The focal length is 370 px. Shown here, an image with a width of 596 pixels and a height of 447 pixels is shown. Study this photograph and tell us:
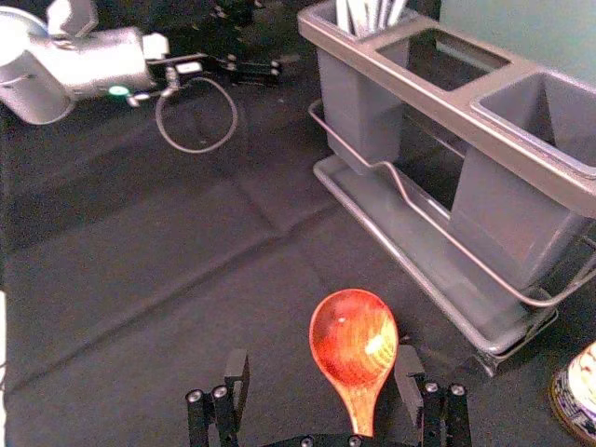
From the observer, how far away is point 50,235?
0.398m

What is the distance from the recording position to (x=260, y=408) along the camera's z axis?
263 mm

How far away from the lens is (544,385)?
9.66 inches

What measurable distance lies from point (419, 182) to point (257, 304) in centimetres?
20.1

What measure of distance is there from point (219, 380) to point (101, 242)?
8.11 inches

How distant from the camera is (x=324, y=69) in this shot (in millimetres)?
285

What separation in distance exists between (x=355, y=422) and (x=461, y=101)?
20.0 centimetres

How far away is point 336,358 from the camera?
0.263 m

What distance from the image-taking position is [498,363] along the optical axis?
0.255 metres

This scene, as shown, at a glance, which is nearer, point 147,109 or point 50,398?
point 50,398

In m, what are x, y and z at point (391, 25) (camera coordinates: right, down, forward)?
(0.062, -0.132, 0.241)

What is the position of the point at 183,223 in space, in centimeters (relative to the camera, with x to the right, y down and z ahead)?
(-11.9, -0.1, 38.5)

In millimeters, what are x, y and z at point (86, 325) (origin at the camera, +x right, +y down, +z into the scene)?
(-188, 90, 324)

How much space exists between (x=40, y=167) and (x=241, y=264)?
13.34 inches

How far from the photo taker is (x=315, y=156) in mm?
417

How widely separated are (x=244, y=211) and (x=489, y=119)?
26.1 centimetres

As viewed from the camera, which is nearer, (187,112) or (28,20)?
(28,20)

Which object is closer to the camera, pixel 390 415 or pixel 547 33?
pixel 390 415

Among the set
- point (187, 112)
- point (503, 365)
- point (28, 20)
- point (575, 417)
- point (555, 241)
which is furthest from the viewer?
point (187, 112)

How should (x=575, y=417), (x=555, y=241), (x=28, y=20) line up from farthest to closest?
(x=28, y=20), (x=575, y=417), (x=555, y=241)

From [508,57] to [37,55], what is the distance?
37.1 centimetres

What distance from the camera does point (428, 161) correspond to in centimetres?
38.8

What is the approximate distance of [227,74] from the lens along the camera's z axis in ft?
1.227
